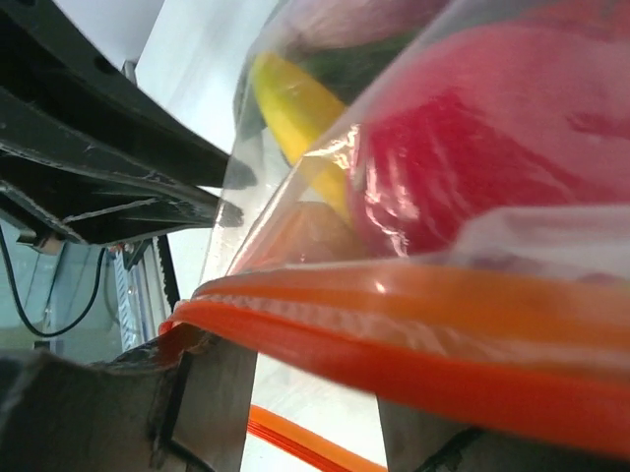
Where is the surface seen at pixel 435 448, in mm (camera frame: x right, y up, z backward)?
(22, -39, -70)

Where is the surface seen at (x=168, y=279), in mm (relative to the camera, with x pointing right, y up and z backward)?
(-162, -48, -417)

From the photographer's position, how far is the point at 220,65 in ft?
1.312

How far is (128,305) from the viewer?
1.588ft

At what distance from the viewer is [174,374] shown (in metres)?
0.060

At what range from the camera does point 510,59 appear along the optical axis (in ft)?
0.383

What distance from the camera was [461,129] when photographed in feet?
0.374

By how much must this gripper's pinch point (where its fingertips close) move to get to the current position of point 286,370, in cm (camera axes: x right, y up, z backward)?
(-1.9, -7.4, -10.9)

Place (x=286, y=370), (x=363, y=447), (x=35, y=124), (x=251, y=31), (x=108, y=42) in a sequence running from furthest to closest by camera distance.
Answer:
(x=108, y=42), (x=251, y=31), (x=286, y=370), (x=363, y=447), (x=35, y=124)

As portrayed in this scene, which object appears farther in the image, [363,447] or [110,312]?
[110,312]

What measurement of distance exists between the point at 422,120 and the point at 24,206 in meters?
0.168

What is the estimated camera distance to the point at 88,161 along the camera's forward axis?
0.490 feet

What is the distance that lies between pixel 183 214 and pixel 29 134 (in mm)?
66

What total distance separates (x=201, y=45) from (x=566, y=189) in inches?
17.52

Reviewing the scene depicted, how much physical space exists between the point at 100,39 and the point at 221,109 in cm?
42.3

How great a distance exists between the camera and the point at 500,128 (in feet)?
0.368

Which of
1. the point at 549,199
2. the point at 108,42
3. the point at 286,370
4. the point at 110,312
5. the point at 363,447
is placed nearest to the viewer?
the point at 549,199

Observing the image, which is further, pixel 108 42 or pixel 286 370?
pixel 108 42

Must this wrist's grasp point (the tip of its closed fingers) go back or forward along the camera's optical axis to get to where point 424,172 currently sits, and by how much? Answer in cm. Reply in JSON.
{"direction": "back", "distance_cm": 3.3}

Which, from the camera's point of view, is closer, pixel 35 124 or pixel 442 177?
pixel 442 177

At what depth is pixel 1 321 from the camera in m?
0.808

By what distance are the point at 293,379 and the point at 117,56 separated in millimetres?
672

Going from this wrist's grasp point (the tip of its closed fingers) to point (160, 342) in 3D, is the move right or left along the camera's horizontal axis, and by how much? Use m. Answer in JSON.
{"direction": "left", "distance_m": 0.032}

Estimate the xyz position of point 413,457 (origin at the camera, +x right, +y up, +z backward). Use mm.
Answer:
(20, -47, -81)

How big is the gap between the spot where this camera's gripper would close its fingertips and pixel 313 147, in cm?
5.3

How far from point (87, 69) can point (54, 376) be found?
15.7 centimetres

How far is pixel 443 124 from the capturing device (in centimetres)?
11.6
